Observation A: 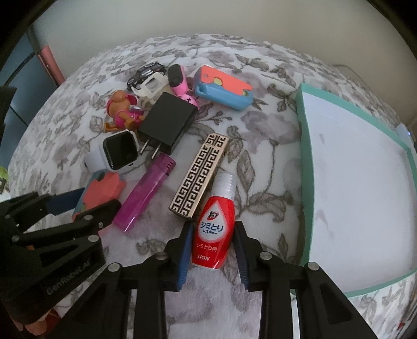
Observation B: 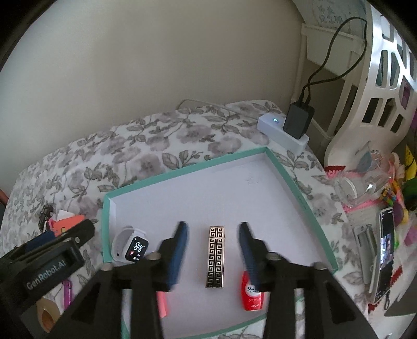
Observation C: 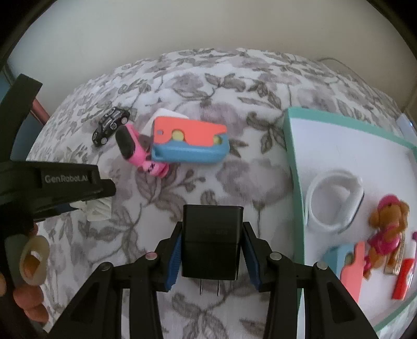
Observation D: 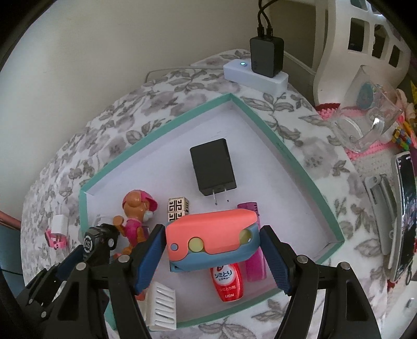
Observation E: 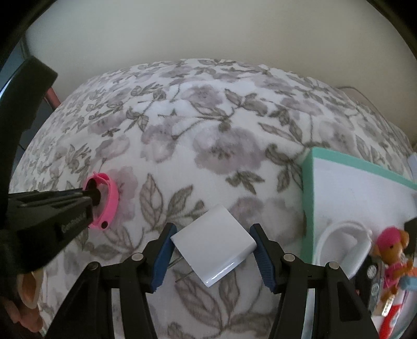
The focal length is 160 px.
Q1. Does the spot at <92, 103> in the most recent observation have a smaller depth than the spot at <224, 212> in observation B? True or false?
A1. False

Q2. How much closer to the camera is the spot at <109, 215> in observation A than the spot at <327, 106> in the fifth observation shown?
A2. 3.3 inches

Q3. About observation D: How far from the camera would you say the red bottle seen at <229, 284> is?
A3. 4.9 inches

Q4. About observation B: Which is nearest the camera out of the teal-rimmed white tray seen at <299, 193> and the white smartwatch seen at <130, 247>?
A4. The white smartwatch

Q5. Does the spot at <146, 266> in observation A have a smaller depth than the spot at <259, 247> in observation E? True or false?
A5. True

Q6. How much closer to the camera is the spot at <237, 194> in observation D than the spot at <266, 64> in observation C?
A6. 2.0 inches

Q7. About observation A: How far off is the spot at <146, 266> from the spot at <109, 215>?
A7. 2.9 inches

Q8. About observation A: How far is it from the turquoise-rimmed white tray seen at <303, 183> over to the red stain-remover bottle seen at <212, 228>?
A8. 3.6 inches

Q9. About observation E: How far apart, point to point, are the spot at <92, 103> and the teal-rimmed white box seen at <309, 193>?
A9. 18.7 inches

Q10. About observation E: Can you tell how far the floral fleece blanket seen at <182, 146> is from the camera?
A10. 6.9 inches

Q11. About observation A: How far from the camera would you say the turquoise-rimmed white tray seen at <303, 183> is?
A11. 5.1 inches

